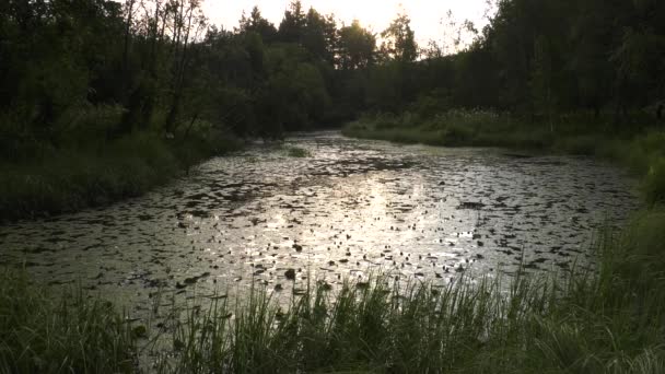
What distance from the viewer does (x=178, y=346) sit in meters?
4.37

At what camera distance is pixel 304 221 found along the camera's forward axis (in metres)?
10.3

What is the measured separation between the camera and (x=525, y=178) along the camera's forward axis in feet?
54.8

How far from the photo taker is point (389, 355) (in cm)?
407

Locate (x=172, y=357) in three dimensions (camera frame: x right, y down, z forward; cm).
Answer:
(-146, 155, 439)

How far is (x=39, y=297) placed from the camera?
477 centimetres

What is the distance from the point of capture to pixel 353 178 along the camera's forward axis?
17.4 meters

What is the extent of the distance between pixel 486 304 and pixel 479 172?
14202 mm

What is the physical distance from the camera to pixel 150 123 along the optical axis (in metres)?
21.1

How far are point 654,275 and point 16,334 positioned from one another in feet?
21.0

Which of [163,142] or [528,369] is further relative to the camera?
[163,142]

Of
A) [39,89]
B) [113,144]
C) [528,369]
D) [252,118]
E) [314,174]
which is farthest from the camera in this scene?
[252,118]

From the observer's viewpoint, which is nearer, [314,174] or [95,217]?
[95,217]

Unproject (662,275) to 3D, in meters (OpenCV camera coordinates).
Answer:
(3.83, 1.02, 5.61)

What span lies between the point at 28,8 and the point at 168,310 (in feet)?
32.0

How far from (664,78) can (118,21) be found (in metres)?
24.3

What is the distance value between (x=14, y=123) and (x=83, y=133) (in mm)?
3074

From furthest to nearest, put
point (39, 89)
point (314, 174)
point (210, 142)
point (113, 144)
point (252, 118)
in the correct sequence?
point (252, 118), point (210, 142), point (314, 174), point (113, 144), point (39, 89)

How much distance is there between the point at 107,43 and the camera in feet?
53.1

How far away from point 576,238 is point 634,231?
5.84 ft

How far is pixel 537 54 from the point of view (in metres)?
31.9

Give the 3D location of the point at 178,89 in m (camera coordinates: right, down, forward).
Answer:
(-7.03, -4.48, 22.09)

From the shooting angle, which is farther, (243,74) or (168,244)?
(243,74)
